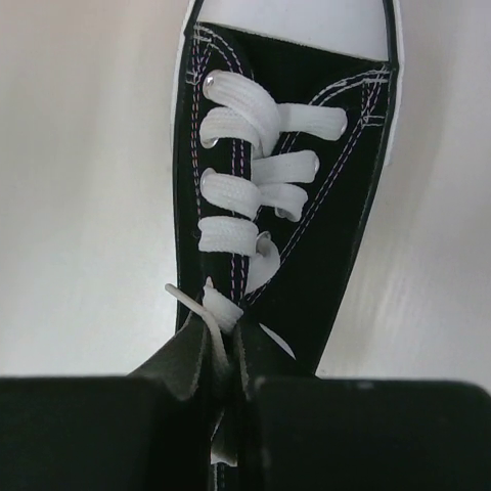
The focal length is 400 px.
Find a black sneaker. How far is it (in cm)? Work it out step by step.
Pixel: (287, 84)
Endpoints: (174, 172), (375, 187)
Apparent size = √((375 − 174)² + (187 − 172)²) = 202 px
Actual size ≈ 7.4 cm
Depth = focal length × actual size ÷ apparent size = 400 × 7.4 ÷ 202 = 14.7 cm
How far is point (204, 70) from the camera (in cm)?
13.3
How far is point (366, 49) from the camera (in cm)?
13.8
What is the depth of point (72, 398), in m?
0.033
